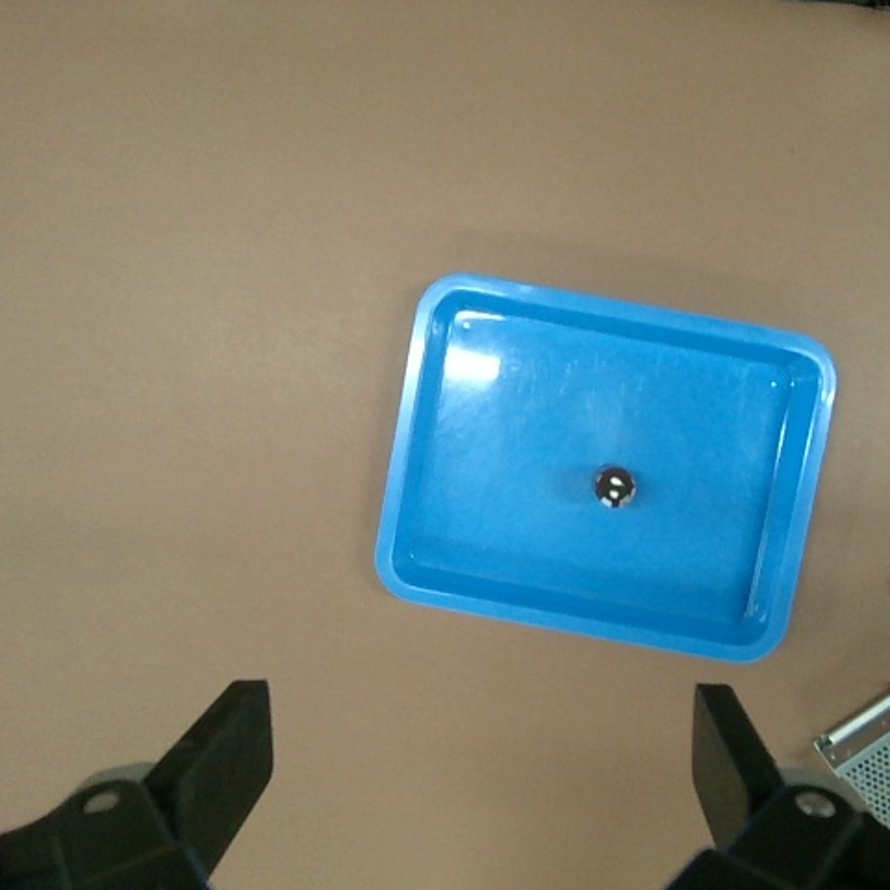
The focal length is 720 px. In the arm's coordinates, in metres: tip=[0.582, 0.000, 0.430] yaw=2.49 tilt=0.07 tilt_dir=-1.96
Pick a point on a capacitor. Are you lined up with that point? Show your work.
Capacitor: at (614, 486)
Going straight down, the gripper lands at: (525, 516)
Error right in the image ≈ 0.070 m
Error up in the image ≈ 0.027 m
Image right, in the arm's axes = (cos(yaw), sin(yaw)) = (cos(2.49), sin(2.49)) = (-0.795, 0.606)
Image up, in the arm's axes = (-sin(yaw), cos(yaw)) = (-0.606, -0.795)
Move = error right × image right + error up × image up = 0.070 × (-0.795, 0.606) + 0.027 × (-0.606, -0.795) = (-0.072, 0.021) m
Goal = tip + move = (0.582, 0.000) + (-0.072, 0.021) = (0.510, 0.021) m
Distance to move = √((-0.072)² + 0.021²) = 0.075 m
Lined up (within 0.02 m)? 0.075 ≥ 0.02, so no
